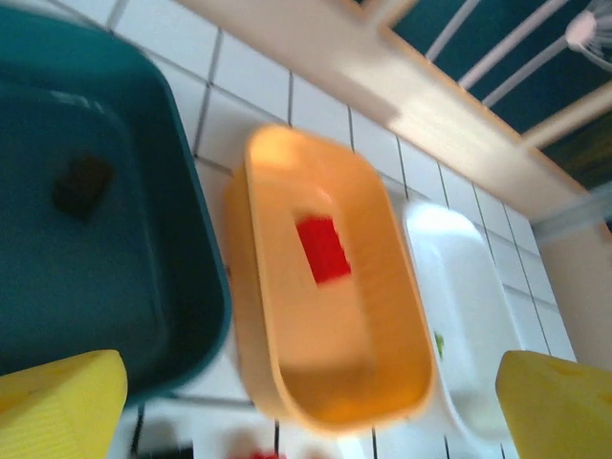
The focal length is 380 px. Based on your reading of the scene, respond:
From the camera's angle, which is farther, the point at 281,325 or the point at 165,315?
the point at 281,325

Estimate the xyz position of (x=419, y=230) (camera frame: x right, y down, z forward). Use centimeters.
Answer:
(13.8, -0.1, 45.2)

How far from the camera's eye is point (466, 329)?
1.519ft

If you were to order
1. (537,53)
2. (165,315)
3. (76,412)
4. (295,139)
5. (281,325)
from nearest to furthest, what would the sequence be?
(76,412), (165,315), (281,325), (295,139), (537,53)

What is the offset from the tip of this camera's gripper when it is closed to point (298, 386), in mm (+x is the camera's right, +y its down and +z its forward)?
(-6, 89, 207)

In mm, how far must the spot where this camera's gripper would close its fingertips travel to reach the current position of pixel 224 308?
138

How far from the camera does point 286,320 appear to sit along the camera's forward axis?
32.0cm

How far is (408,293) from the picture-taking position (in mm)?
341

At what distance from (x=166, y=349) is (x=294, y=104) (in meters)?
0.325

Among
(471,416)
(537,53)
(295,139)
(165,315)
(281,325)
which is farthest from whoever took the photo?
(537,53)

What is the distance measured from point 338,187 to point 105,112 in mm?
225

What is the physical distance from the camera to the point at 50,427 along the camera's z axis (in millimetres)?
68

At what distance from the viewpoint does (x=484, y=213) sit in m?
0.665

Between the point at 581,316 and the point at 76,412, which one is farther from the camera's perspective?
the point at 581,316

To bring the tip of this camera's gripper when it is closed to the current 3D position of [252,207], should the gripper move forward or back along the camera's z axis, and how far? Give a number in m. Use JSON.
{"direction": "forward", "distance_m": 0.174}

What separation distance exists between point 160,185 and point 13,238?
94 mm

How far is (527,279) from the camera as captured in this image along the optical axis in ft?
2.150

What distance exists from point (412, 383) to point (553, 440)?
255mm

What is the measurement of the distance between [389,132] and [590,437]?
555 mm

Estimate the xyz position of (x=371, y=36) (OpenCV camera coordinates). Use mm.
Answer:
(82, -238, 459)

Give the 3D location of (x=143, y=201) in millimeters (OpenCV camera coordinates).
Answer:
(-121, -23, 285)

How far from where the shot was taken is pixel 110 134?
0.293m

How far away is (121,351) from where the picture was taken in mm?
237

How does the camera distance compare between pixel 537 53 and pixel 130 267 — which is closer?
pixel 130 267

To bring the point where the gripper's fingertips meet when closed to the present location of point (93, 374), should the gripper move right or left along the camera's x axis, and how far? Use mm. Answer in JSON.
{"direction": "left", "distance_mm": 47}

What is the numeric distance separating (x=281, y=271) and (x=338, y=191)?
11.7 centimetres

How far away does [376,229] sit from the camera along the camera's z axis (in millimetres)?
380
